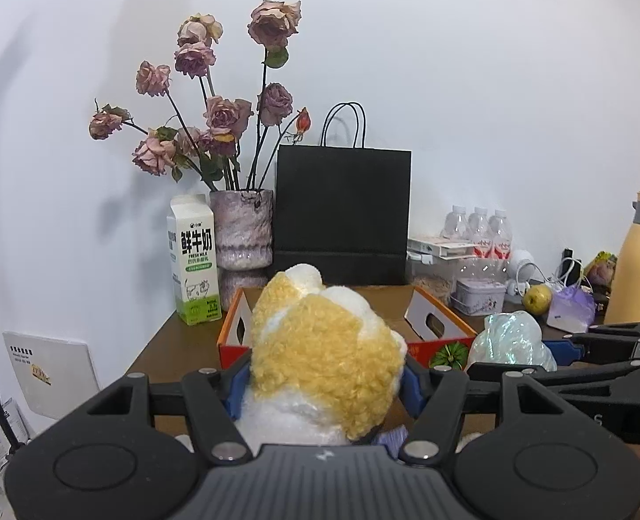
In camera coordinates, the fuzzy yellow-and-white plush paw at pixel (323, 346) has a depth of 10.7 cm.
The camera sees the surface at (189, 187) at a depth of 68.5 cm.
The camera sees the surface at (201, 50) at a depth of 39.6 cm.
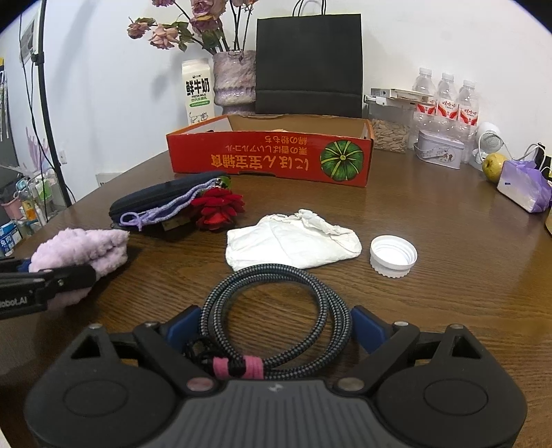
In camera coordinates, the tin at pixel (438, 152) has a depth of 45.2 cm.
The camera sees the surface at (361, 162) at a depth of 31.7 cm.
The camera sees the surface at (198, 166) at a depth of 39.6 cm.
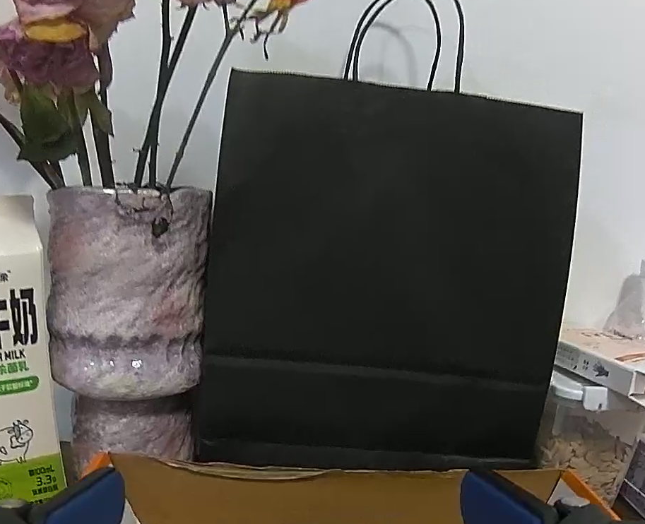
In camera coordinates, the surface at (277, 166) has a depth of 35.2 cm.
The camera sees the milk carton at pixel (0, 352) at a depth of 30.1 cm.
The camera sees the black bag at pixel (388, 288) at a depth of 35.9 cm.
